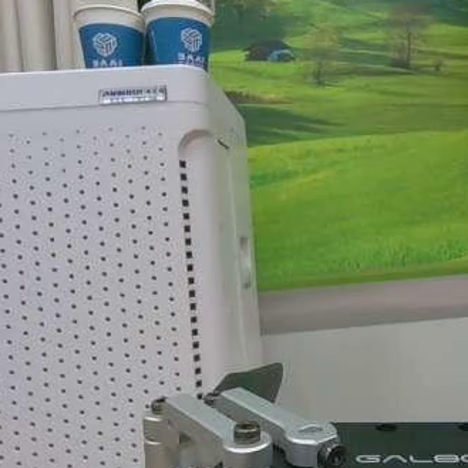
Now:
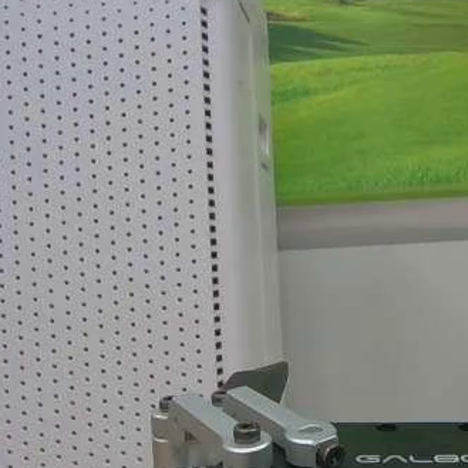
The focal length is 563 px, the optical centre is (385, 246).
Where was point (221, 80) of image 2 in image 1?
[201, 227]
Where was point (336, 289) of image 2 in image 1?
[320, 371]
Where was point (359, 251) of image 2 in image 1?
[342, 332]
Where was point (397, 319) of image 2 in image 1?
[382, 398]
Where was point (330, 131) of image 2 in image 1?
[311, 214]
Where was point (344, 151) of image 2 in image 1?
[325, 233]
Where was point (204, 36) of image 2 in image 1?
[183, 189]
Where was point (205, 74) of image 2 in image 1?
[186, 228]
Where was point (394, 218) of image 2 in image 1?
[377, 298]
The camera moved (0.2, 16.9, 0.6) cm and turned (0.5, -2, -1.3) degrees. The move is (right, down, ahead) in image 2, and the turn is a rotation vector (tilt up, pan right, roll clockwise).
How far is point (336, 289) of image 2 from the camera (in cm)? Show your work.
Same point in image 1: (320, 371)
Lens distortion: small
Without the rotation = (320, 371) rotated by (-0.5, 2, 1.3) degrees = (337, 374)
Shift in y = 374 − 289 = 85 px
Pixels from centre = 374 − 246 = 128 px
Depth = (focal length × move down − pixels from centre × move ahead) ÷ shift = (563 × 16.9 − 128 × 0.6) ÷ 85 = (9514.7 − 76.8) ÷ 85 = 9437.9 ÷ 85 = 111.0 cm
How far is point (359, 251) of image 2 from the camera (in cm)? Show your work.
Same point in image 1: (342, 332)
Lens distortion: small
Without the rotation = (342, 332) rotated by (-0.5, 2, 1.3) degrees = (360, 336)
Shift in y = 336 − 251 = 85 px
Pixels from centre = 336 − 246 = 90 px
Depth = (focal length × move down − pixels from centre × move ahead) ÷ shift = (563 × 16.9 − 90 × 0.6) ÷ 85 = (9514.7 − 54) ÷ 85 = 9460.7 ÷ 85 = 111.3 cm
